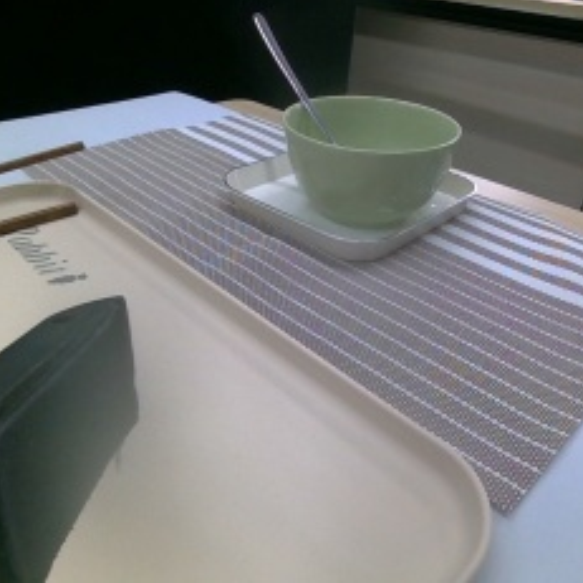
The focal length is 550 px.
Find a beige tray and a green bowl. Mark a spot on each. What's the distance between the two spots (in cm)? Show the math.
Beige tray: at (281, 483), depth ≈ 20.0 cm
Green bowl: at (369, 177), depth ≈ 33.3 cm
Gap across the image ≈ 14.1 cm
Depth gap = 33.3 - 20.0 = 13.3 cm
Straight-line distance = sqrt(gap across the image^2 + depth gap^2) = sqrt(14.1^2 + 13.3^2) = 19.4 cm
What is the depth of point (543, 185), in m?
1.545
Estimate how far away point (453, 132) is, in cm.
37.0
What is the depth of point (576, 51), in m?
1.346
